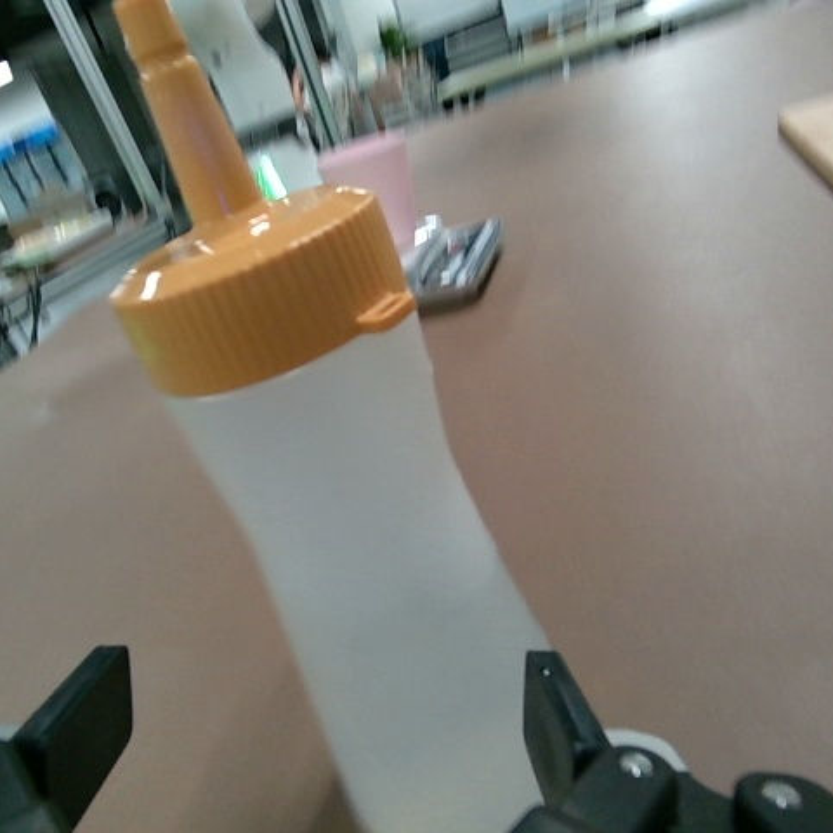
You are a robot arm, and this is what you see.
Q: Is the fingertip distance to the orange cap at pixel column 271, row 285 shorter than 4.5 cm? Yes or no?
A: No
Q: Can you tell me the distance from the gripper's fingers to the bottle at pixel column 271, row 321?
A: 3.9 in
